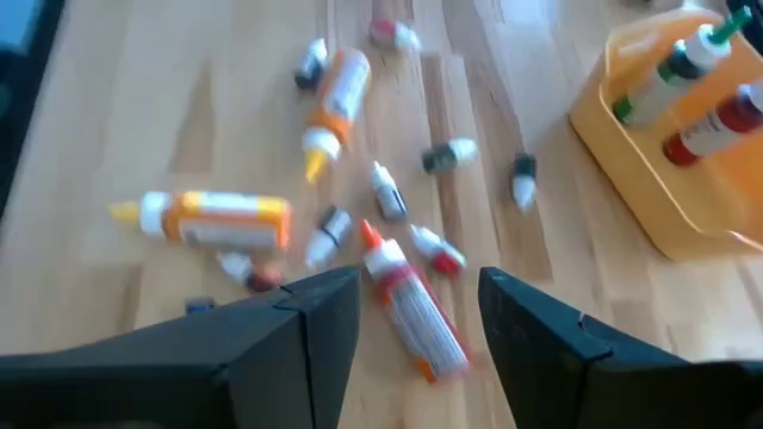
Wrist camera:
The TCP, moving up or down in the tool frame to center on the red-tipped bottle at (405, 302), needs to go 9 centimetres down.
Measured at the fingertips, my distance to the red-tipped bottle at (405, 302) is 15 centimetres.
